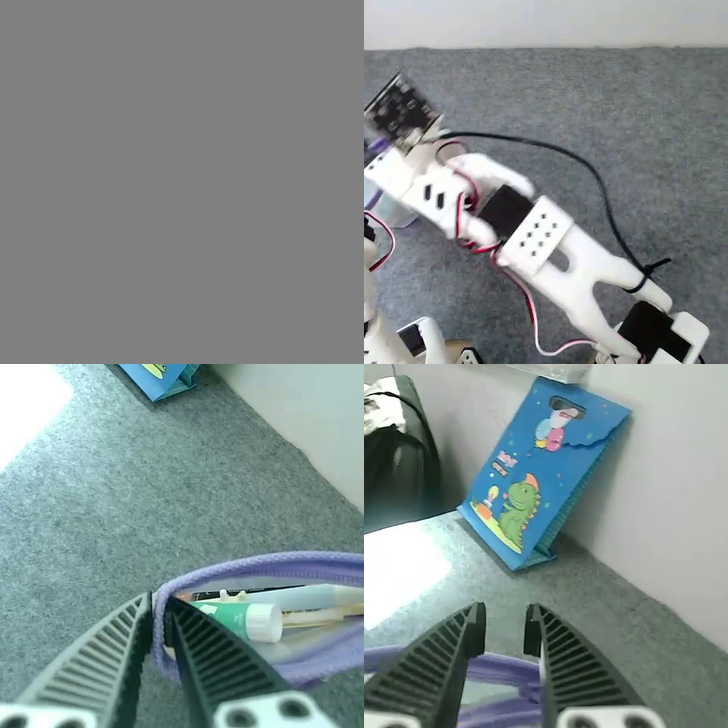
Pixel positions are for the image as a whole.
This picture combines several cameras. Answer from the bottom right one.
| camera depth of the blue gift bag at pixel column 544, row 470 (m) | 0.502 |
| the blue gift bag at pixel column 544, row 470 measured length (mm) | 268 |
